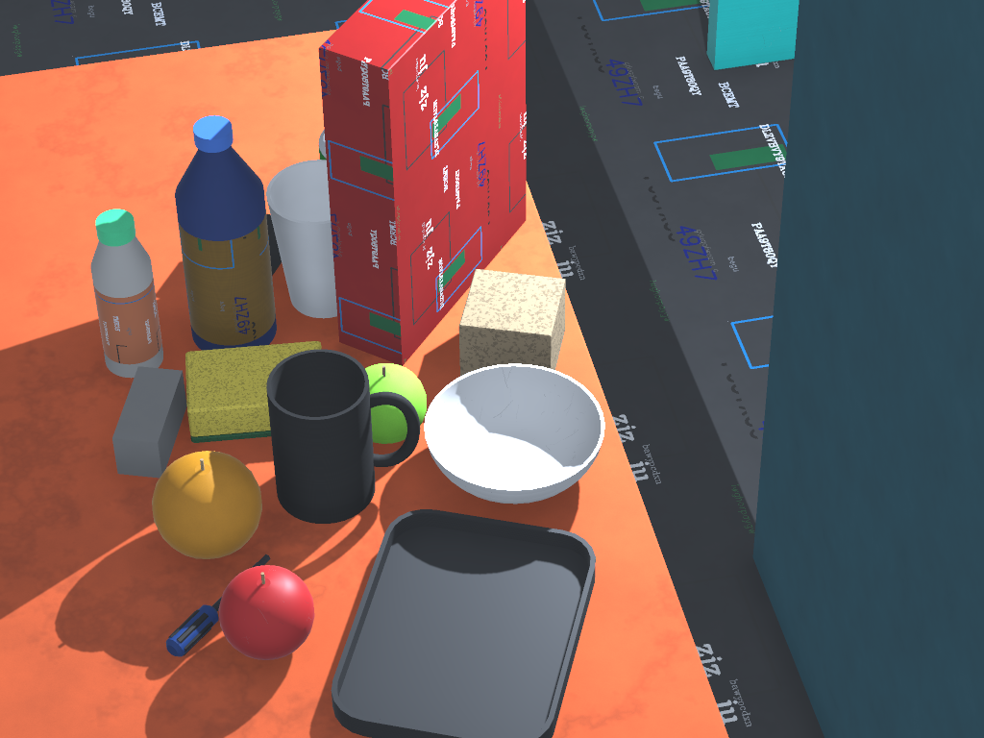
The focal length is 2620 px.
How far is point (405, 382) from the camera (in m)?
2.029
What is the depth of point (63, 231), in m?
2.253
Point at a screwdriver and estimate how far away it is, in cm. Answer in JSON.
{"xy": [197, 626], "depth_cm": 190.3}
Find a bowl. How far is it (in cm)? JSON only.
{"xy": [514, 432], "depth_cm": 206.0}
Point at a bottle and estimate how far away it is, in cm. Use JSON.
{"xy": [225, 244], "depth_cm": 204.9}
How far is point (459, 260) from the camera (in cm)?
215.5
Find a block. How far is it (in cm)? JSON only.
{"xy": [150, 422], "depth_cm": 202.4}
